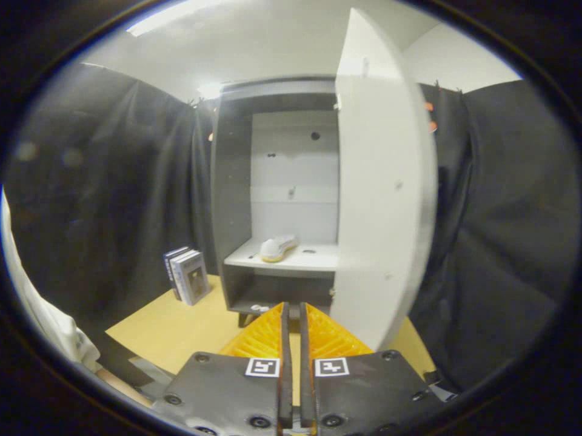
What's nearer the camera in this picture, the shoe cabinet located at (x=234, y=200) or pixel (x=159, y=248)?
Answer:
shoe cabinet located at (x=234, y=200)
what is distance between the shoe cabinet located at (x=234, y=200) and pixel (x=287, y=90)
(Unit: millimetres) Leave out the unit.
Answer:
430
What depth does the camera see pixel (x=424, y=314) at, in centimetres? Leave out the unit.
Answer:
92.6
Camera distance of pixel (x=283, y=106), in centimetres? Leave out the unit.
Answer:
61.3
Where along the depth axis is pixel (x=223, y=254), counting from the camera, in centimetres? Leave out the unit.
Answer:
56.1
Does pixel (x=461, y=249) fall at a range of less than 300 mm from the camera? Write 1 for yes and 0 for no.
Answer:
0
